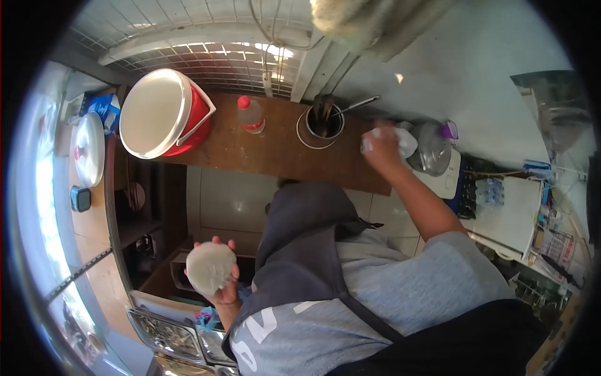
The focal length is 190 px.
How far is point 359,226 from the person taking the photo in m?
0.308

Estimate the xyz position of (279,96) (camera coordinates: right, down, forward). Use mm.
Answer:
(-120, -441, 725)

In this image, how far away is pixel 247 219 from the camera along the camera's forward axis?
3.917ft

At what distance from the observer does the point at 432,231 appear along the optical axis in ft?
0.953

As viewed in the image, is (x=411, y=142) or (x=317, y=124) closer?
(x=411, y=142)

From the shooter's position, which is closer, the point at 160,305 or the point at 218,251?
the point at 218,251

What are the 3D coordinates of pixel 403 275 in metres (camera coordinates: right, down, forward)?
(0.081, 0.062, 0.138)

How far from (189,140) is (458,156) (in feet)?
4.913

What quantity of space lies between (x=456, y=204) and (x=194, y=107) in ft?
5.106

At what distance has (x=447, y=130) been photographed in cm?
68.7

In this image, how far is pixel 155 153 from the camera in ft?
1.226

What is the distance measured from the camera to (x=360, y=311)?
0.131 meters

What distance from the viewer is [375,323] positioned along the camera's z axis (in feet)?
0.395

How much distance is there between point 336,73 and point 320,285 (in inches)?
22.09

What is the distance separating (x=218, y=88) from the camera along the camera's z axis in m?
0.653

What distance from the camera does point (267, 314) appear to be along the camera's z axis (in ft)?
0.488

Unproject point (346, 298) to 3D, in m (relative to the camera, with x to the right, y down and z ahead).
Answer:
(0.032, 0.081, 0.143)

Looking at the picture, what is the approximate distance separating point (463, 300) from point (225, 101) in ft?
2.892

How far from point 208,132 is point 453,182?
1360 millimetres

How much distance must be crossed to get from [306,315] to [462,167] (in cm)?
147.2
